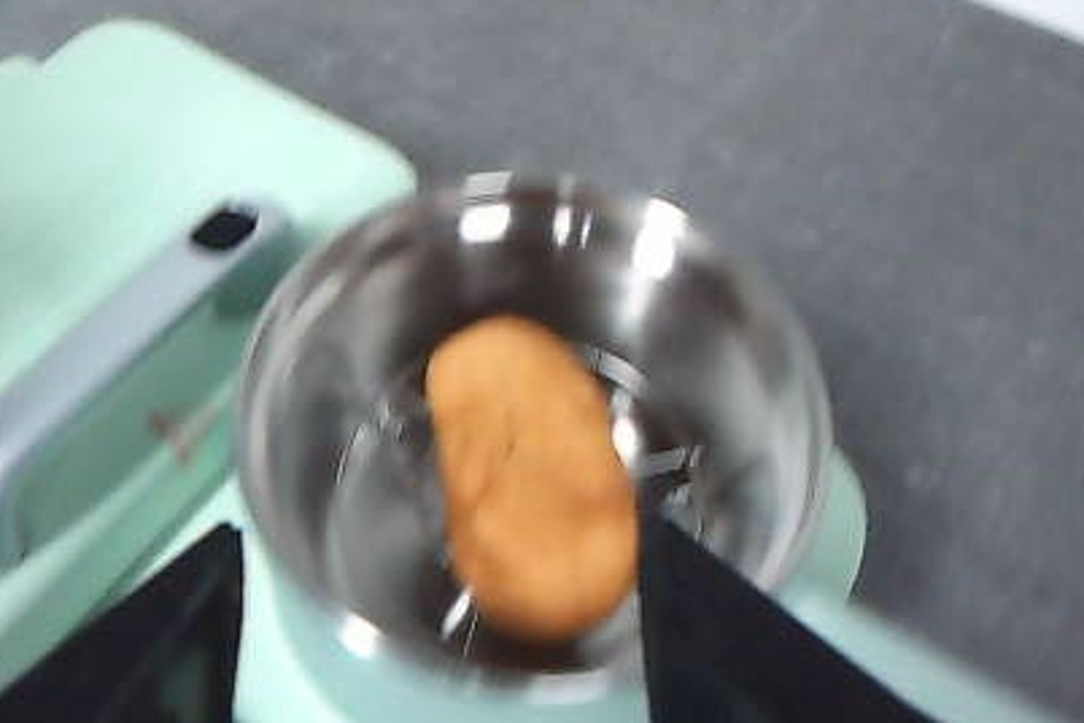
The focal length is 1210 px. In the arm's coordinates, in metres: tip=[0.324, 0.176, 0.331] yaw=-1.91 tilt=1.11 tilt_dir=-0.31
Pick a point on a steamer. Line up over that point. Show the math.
Steamer: at (351, 441)
Where the gripper would land: below the picture
Gap right in the picture ≈ -0.034 m
Gap up in the picture ≈ 0.145 m
Picture right, in the arm's axes = (cos(yaw), sin(yaw)) = (cos(-1.91), sin(-1.91)) = (-0.333, -0.943)
Picture up, in the arm's axes = (-sin(yaw), cos(yaw)) = (0.943, -0.333)
Move = gap right × picture right + gap up × picture up = -0.034 × (-0.333, -0.943) + 0.145 × (0.943, -0.333) = (0.148, -0.016) m
Goal = tip + move = (0.324, 0.176) + (0.148, -0.016) = (0.472, 0.160) m
Length of the move = √(0.148² + (-0.016)²) = 0.149 m
Lined up before the move (within 0.02 m)? 0.149 ≥ 0.02, so no
